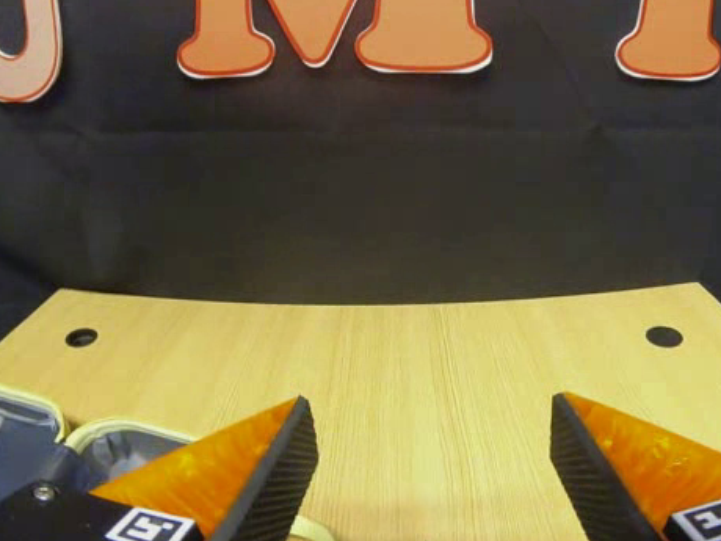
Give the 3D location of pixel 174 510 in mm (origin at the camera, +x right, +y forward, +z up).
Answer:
(-43, 96, -63)

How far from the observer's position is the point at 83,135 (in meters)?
0.574

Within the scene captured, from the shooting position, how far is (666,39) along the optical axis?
1.492ft

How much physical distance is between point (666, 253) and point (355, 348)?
1.586ft

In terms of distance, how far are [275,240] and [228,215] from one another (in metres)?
0.074

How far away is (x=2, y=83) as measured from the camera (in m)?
0.512

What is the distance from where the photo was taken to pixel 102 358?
0.624 m

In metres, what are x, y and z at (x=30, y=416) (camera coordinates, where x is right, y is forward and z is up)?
(-0.359, 0.440, -0.197)

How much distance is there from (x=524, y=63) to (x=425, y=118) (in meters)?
0.135

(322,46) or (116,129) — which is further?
(116,129)

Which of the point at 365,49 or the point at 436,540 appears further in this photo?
the point at 365,49

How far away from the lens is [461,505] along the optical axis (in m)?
0.416

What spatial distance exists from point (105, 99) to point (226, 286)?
1.125 ft

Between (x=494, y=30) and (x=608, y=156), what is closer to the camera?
(x=494, y=30)

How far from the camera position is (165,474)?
113 mm

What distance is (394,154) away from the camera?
22.70 inches

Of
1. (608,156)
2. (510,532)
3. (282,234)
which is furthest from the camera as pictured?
(282,234)

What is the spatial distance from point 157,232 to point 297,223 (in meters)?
0.208

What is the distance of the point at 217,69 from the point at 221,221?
0.754 ft

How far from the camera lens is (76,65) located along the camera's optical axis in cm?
50.9

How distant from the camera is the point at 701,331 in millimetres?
594

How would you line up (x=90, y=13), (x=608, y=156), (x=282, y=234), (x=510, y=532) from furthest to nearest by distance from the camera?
(x=282, y=234) > (x=608, y=156) > (x=90, y=13) > (x=510, y=532)

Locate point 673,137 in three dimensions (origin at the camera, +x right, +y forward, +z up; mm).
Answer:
(404, 538, 182)
